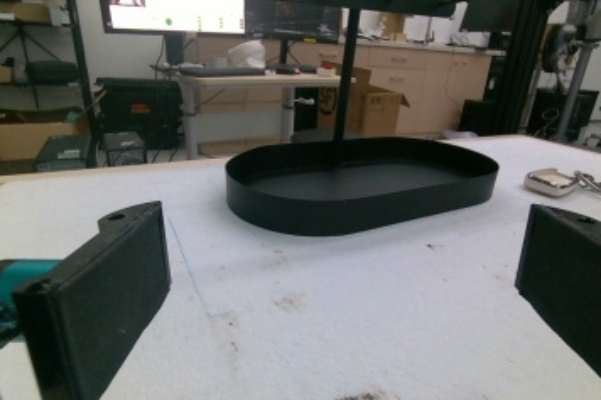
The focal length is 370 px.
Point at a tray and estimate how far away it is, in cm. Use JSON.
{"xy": [399, 179], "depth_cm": 41.2}
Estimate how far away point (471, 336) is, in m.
0.19
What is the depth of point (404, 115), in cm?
311.4
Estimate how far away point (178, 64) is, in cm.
169.1
